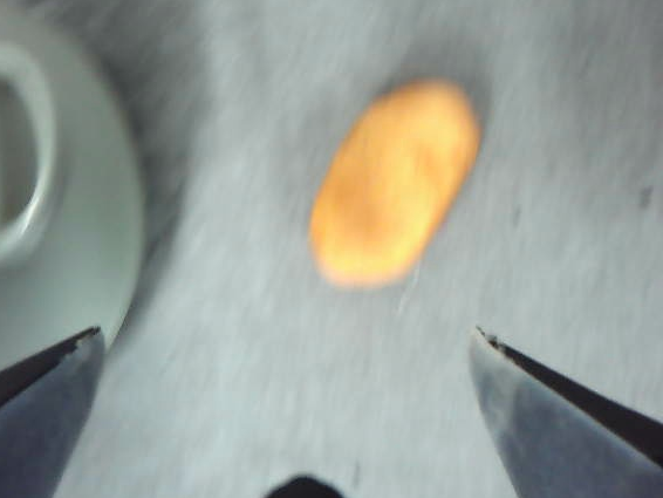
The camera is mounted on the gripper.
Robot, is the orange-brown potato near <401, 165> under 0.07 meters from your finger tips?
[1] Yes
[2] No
[2] No

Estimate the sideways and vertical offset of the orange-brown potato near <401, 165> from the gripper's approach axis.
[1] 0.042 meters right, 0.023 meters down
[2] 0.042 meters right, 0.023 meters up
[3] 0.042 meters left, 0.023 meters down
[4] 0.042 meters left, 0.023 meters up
[2] 0.042 meters right, 0.023 meters up

